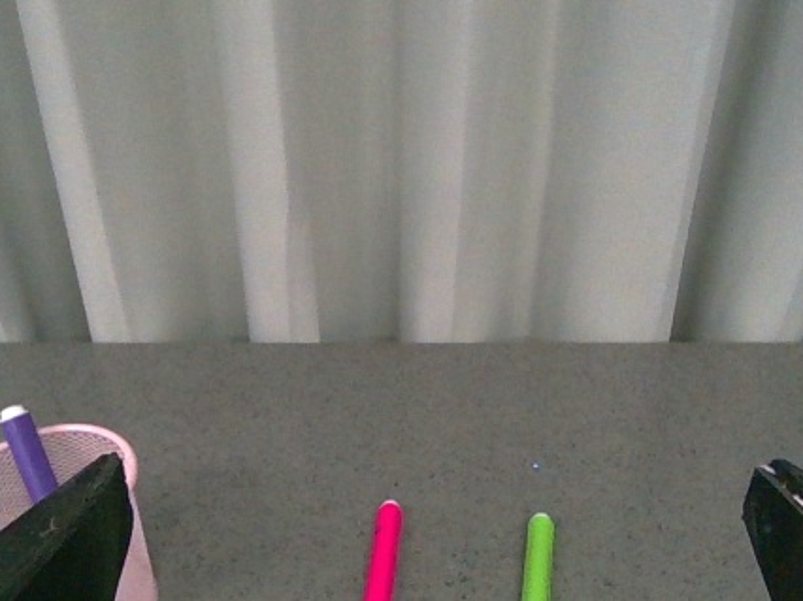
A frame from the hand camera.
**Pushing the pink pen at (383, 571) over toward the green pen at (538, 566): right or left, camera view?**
right

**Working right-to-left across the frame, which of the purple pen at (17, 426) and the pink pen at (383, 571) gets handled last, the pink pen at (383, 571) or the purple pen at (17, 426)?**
the purple pen

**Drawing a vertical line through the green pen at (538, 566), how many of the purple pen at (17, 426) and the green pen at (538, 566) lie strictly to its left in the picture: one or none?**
one

